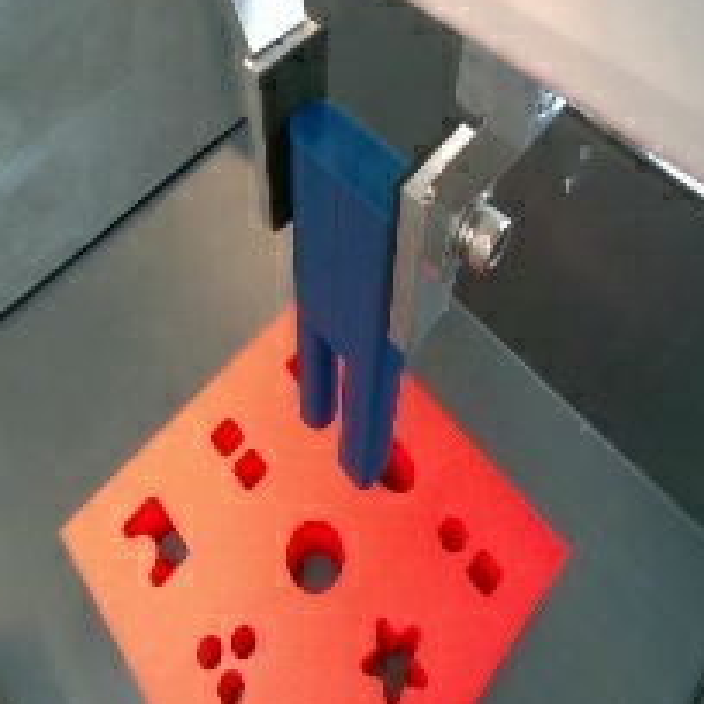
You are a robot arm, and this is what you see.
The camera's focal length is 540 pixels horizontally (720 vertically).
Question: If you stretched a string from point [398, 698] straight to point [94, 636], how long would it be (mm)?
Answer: The distance is about 203 mm.

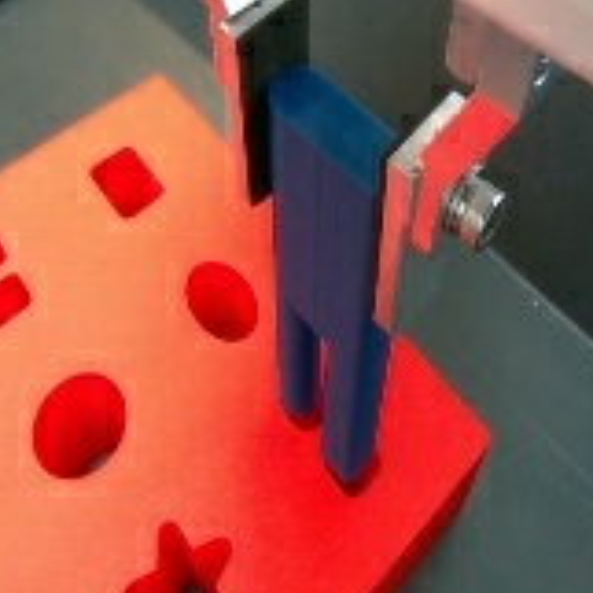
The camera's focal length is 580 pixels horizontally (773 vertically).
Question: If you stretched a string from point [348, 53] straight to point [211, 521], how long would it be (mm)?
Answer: The distance is about 240 mm.

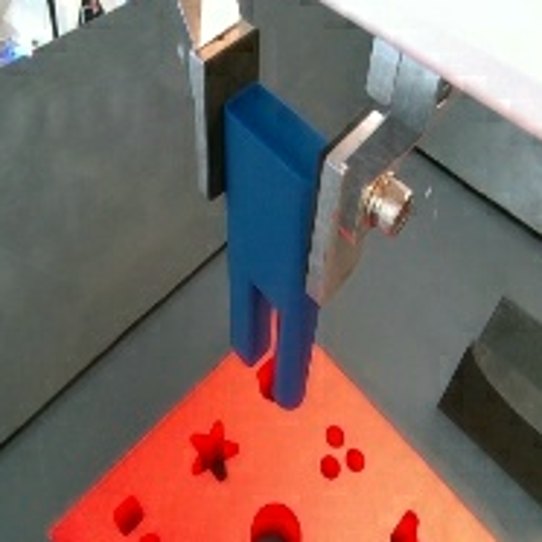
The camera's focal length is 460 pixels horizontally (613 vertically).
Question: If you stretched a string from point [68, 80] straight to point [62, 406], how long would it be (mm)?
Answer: The distance is about 224 mm.

